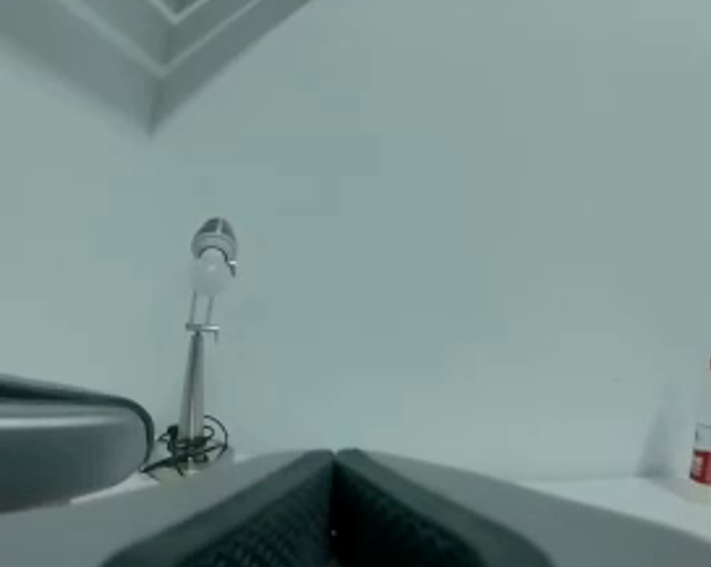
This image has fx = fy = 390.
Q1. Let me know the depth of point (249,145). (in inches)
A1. Close to 30.8 in.

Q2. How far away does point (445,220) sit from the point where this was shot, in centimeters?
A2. Estimated at 69.6 cm.

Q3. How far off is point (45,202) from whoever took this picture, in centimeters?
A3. Estimated at 59.8 cm.

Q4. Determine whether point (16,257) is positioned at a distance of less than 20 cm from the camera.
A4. no

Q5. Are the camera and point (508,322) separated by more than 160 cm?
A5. no

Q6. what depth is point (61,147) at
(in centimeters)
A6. It's about 61.7 cm away.

